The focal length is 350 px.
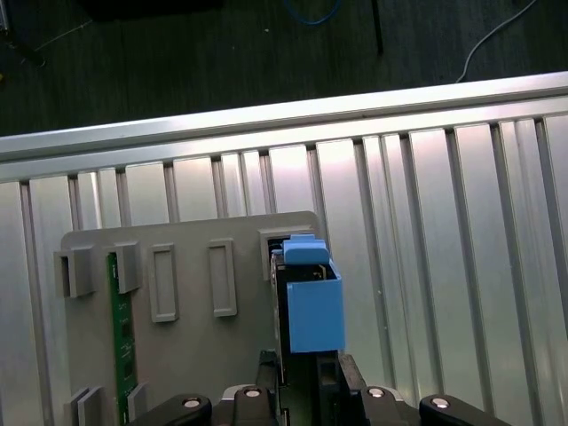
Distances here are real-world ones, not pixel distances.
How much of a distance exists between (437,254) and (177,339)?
0.224 metres

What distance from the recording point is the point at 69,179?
28.8 cm

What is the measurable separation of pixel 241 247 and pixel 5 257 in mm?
192

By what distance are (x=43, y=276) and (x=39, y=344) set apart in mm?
55

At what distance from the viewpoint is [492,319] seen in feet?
0.963

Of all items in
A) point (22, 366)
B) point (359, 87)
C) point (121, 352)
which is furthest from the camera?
point (359, 87)

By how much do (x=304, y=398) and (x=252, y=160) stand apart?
7.96 inches

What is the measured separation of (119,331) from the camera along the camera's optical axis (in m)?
0.257

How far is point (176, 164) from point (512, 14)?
140.8 centimetres

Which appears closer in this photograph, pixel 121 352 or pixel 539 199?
pixel 121 352

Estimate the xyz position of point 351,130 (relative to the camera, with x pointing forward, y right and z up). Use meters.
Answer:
(0.296, 0.056, 0.074)

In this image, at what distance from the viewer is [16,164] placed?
0.286 meters

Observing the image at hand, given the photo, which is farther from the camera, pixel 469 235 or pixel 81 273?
pixel 469 235

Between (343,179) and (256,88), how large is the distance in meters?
0.940

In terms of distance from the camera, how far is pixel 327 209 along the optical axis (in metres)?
0.293

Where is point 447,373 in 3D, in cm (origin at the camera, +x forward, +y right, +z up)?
(29.0, 13.6, -13.0)

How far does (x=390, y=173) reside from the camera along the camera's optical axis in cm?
29.5

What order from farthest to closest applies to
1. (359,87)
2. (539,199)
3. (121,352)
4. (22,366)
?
(359,87) → (539,199) → (22,366) → (121,352)

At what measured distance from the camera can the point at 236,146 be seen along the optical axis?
0.292m

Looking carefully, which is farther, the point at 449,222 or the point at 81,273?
the point at 449,222

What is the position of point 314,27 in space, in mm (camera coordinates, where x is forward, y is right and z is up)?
(1156, 100, 632)

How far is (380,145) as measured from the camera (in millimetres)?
297

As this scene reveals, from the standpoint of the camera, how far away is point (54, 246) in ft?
0.929
